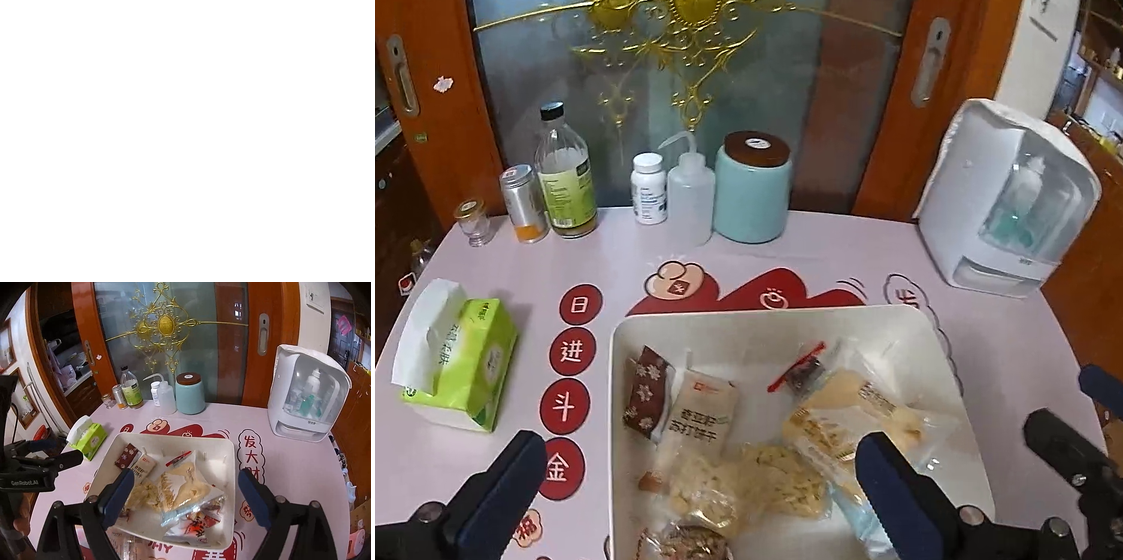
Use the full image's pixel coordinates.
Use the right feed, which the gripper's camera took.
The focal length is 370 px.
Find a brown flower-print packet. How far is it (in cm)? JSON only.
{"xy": [647, 395], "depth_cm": 33.0}
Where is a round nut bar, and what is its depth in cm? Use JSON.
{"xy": [691, 548], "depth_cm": 25.6}
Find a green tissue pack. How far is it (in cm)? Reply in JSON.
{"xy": [461, 356], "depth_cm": 30.5}
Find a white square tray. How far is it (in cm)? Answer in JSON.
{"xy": [760, 324], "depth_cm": 33.8}
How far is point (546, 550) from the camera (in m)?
0.27
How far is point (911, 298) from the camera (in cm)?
46.4
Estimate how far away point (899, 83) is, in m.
0.39
